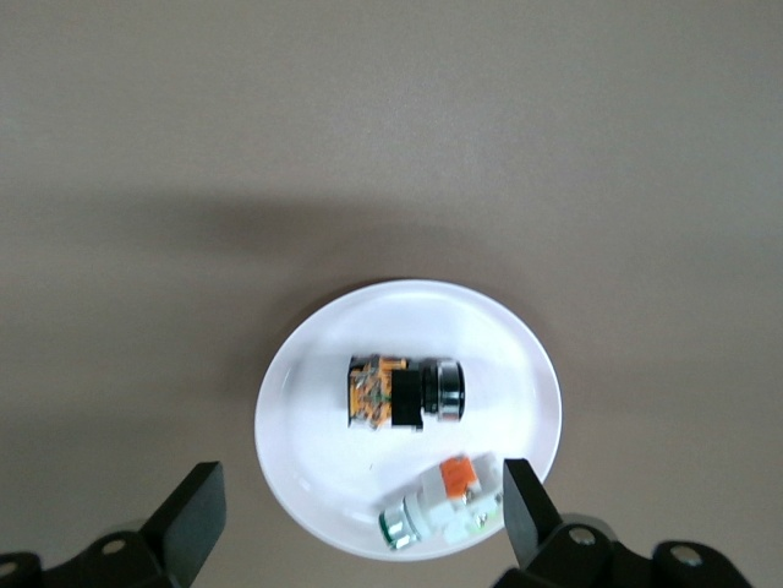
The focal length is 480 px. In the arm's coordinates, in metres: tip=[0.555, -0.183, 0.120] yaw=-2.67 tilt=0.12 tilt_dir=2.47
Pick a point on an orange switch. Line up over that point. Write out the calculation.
Orange switch: at (403, 393)
Going straight down, the gripper lands at: (363, 349)
Error right in the picture ≈ 0.022 m
Error up in the picture ≈ -0.019 m
Picture right, in the arm's axes = (cos(yaw), sin(yaw)) = (cos(-2.67), sin(-2.67)) = (-0.891, -0.454)
Picture up, in the arm's axes = (-sin(yaw), cos(yaw)) = (0.454, -0.891)
Move = error right · picture right + error up · picture up = 0.022 · (-0.891, -0.454) + (-0.019) · (0.454, -0.891) = (-0.028, 0.007) m
Target = tip + move = (0.555, -0.183) + (-0.028, 0.007) = (0.527, -0.176) m
Length of the move = √((-0.028)² + 0.007²) = 0.029 m
Lined up already (within 0.02 m)? 0.029 ≥ 0.02, so no
